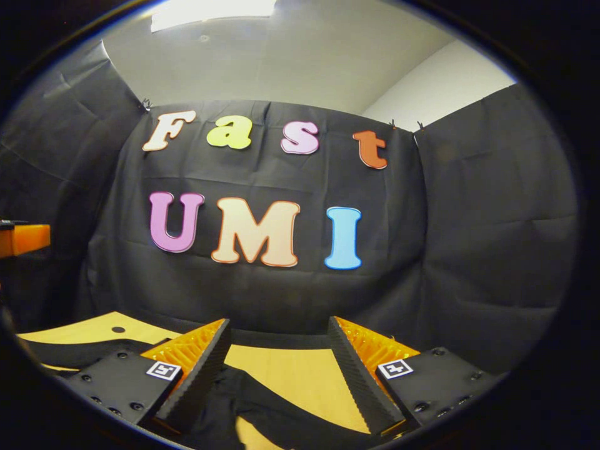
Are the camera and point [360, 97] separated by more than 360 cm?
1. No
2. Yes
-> 1. No
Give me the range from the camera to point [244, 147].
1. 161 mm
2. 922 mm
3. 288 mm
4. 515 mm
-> 2. 922 mm
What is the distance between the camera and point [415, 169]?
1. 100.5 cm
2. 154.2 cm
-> 1. 100.5 cm
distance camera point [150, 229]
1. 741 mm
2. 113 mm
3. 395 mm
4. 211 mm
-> 1. 741 mm
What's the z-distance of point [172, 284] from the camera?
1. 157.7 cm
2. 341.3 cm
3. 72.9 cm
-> 3. 72.9 cm
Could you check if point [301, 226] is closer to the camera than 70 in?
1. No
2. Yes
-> 2. Yes
